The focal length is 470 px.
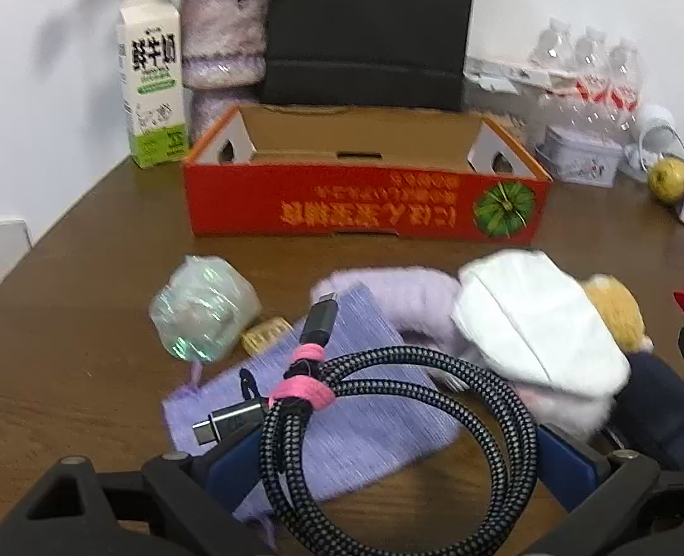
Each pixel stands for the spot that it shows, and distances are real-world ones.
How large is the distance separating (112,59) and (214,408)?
672 mm

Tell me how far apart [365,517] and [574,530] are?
15.9 cm

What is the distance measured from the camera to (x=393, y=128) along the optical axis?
0.582m

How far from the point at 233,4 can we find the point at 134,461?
52.0 cm

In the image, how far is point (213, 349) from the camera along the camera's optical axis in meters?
0.277

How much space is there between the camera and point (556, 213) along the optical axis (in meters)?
0.494

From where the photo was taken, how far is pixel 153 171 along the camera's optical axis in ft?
1.875

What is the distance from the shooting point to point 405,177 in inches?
15.23

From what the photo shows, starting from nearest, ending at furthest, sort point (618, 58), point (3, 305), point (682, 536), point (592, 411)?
1. point (682, 536)
2. point (592, 411)
3. point (3, 305)
4. point (618, 58)

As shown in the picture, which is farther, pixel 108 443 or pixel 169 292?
pixel 169 292

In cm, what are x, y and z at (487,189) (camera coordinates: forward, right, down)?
(39.2, 12.5, -7.9)

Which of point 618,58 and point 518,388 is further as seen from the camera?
point 618,58

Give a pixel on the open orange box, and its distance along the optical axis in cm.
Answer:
(367, 203), 40.2 cm

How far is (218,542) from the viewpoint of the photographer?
0.064 metres

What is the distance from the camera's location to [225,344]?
0.911 ft

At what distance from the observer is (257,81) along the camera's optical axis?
0.580 meters

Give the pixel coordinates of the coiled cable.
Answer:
(392,455)

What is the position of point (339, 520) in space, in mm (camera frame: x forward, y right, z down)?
(199, -4, 112)

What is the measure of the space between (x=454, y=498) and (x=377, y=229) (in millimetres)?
259
